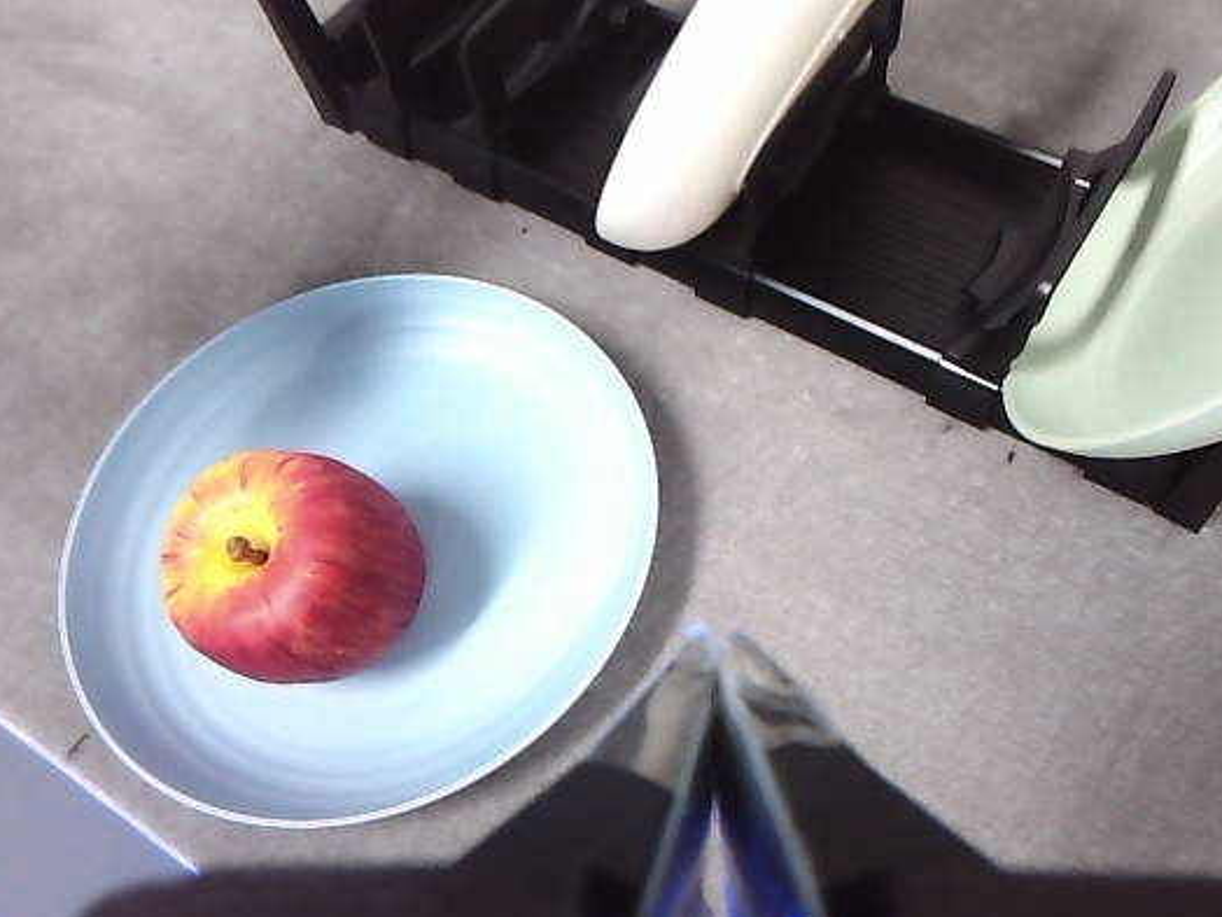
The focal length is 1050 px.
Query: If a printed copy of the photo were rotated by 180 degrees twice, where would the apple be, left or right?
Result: left
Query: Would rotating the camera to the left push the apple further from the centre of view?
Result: no
